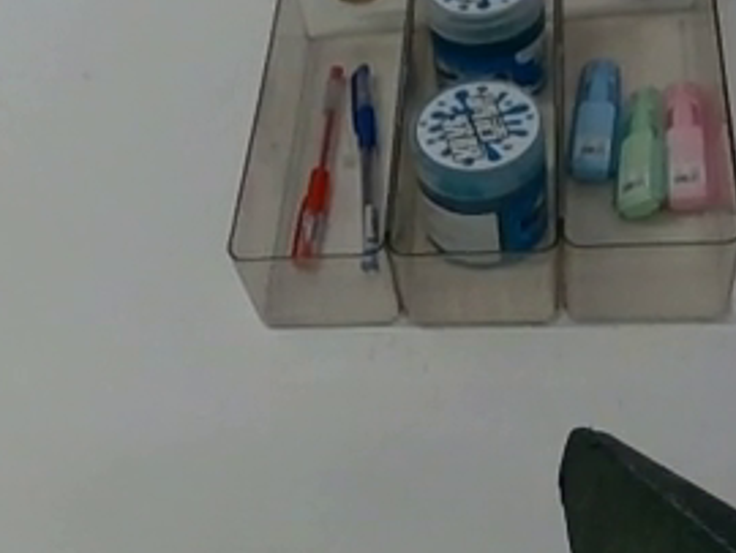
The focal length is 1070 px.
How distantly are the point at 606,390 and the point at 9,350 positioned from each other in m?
0.32

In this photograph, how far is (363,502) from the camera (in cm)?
49.0

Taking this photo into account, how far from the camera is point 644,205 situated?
547 mm

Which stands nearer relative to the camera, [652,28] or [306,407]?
[306,407]

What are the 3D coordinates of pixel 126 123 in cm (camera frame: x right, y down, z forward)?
(-15.2, -9.5, 66.6)

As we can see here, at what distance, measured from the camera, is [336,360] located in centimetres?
53.8

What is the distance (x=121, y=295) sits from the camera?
58.5 centimetres

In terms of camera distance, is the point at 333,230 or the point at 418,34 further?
the point at 418,34

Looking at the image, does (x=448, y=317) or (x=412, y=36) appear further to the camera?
(x=412, y=36)

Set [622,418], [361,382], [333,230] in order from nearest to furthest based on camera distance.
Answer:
1. [622,418]
2. [361,382]
3. [333,230]

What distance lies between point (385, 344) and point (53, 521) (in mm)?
185

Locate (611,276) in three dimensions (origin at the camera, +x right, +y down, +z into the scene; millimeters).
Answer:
(110, 0, 496)

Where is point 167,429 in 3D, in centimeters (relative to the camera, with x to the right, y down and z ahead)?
(-10.1, 7.7, 52.9)

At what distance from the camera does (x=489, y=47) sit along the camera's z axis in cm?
57.9

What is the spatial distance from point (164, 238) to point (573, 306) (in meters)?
0.23

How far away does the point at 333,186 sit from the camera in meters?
0.61

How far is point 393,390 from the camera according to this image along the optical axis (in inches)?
20.61

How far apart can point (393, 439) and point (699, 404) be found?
14.0cm

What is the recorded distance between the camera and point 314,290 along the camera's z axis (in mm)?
535

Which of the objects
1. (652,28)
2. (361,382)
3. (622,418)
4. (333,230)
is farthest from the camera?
(652,28)

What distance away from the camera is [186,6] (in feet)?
2.38

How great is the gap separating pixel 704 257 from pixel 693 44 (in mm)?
197

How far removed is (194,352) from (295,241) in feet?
0.28
